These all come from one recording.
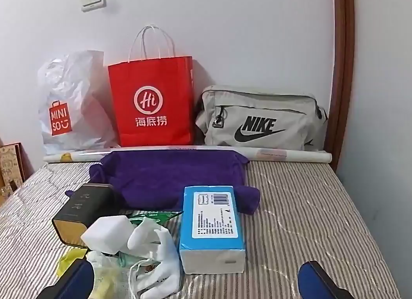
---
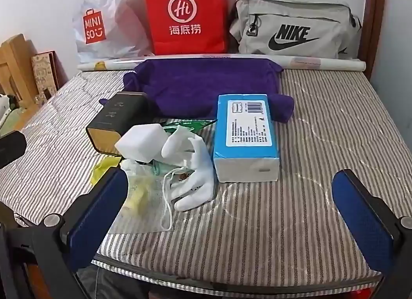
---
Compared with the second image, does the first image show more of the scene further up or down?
up
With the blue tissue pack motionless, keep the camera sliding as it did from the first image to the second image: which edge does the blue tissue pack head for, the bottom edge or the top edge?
the top edge
